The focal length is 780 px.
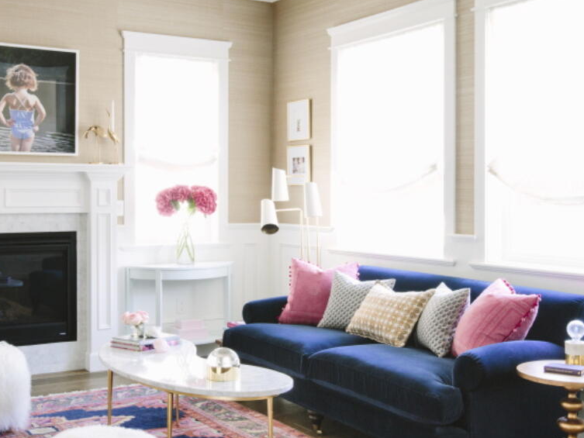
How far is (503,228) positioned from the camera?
15.2ft

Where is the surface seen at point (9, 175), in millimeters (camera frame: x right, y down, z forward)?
(-2004, -308, 5492)

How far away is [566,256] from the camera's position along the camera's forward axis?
4.30m

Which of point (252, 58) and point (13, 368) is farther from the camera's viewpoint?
point (252, 58)

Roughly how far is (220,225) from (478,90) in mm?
2669

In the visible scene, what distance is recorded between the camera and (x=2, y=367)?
398 cm

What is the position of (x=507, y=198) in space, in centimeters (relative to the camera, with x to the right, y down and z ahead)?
(127, -12, 461)

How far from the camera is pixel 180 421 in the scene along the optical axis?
173 inches

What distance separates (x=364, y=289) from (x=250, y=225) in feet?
6.57

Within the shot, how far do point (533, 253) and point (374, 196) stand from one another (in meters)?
1.48

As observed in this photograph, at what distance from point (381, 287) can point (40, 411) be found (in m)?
2.15

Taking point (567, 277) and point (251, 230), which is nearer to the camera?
point (567, 277)

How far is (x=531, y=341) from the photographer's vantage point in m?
3.77

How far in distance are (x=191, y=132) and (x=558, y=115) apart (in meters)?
3.12

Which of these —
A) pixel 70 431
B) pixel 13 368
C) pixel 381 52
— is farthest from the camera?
pixel 381 52

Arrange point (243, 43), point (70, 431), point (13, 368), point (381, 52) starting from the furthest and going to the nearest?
point (243, 43)
point (381, 52)
point (13, 368)
point (70, 431)

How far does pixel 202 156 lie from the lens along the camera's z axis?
644 centimetres

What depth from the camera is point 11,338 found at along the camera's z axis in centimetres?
557

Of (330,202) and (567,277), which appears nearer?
(567,277)

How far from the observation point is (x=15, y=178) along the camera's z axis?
18.1 ft

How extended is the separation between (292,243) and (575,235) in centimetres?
268

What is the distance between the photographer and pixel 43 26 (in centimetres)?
574

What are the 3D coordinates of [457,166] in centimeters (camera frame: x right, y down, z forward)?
(104, -33, 489)
